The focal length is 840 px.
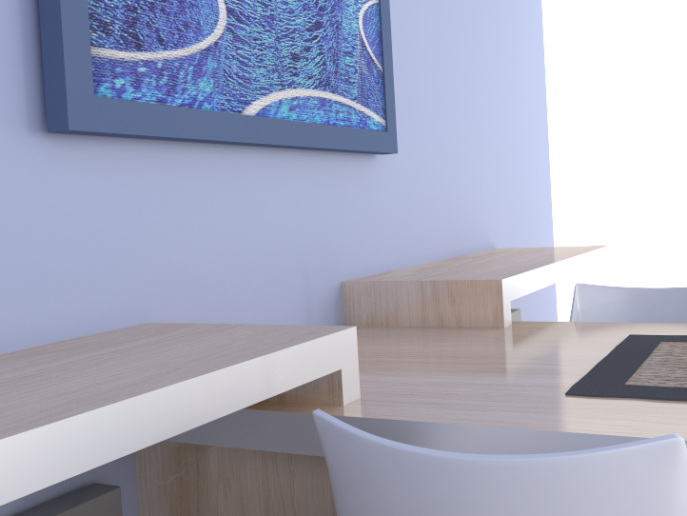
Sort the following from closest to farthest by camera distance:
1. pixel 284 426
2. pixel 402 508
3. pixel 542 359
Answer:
pixel 402 508 → pixel 284 426 → pixel 542 359

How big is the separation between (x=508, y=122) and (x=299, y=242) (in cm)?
180

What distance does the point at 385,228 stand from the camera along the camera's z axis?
101 inches

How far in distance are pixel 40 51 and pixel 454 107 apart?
189 cm

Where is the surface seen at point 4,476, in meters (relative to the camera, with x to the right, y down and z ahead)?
(-0.32, 0.21, 0.82)

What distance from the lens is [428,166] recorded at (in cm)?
286

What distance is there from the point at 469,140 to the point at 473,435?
2.14 metres

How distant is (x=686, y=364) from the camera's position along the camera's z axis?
1.52 m

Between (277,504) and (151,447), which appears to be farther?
(151,447)

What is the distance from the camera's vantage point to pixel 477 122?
3.29m

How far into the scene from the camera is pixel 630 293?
2335 millimetres

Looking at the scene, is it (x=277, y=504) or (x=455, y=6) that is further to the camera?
(x=455, y=6)

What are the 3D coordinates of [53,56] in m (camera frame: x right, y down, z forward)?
(-0.48, -0.33, 1.40)

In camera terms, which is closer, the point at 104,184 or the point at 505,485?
the point at 505,485

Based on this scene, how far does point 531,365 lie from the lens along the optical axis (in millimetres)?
1620

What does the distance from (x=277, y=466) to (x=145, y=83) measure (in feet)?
2.40

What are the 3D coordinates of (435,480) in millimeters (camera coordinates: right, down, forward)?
(100, 241, 922)

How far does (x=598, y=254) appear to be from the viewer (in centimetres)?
304

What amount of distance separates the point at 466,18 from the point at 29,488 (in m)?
2.75

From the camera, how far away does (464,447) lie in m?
1.22

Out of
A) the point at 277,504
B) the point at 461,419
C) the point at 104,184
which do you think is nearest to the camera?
the point at 461,419

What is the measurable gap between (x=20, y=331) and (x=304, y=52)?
99 centimetres

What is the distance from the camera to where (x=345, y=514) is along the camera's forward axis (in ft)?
3.45
